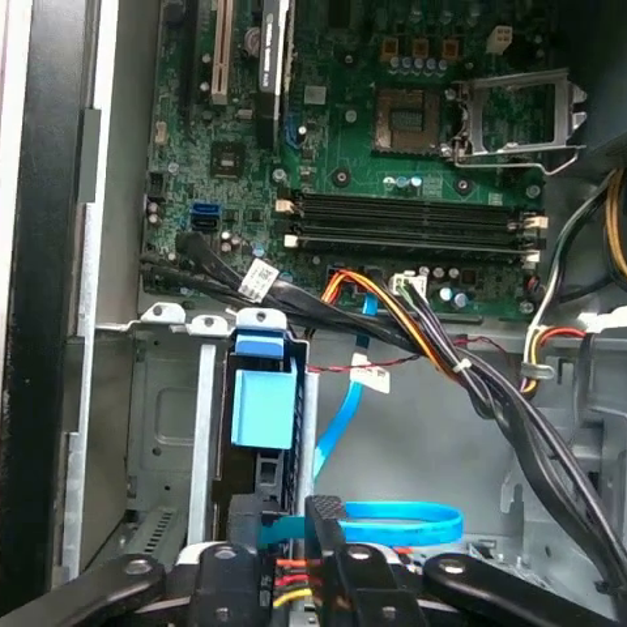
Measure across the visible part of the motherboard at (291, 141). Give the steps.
Physical size ≈ 22.7 cm
Endpoints: (152, 130), (528, 162)
Apparent size = √((528 − 152)² + (162 − 130)²) = 377 px
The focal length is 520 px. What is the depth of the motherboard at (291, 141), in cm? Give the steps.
Distance = focal length × physical size ÷ apparent size = 520 × 22.7 ÷ 377 = 31.3 cm
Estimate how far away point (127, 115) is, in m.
0.28
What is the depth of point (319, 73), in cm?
32.3
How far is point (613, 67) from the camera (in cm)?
26.9
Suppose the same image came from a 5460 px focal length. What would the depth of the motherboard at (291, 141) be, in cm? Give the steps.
Distance = focal length × physical size ÷ apparent size = 5460 × 22.7 ÷ 377 = 328.8 cm
